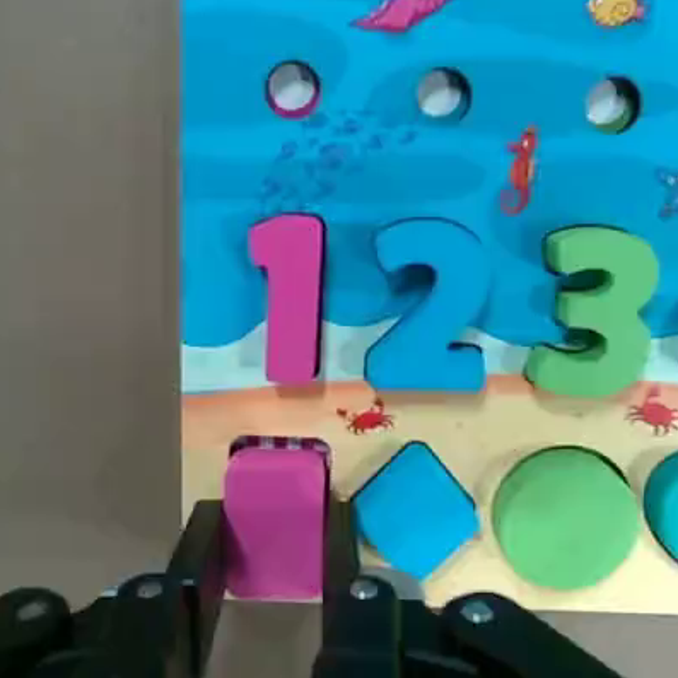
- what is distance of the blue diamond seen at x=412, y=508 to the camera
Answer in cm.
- 15.5 centimetres
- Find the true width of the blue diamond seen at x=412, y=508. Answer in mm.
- 26 millimetres
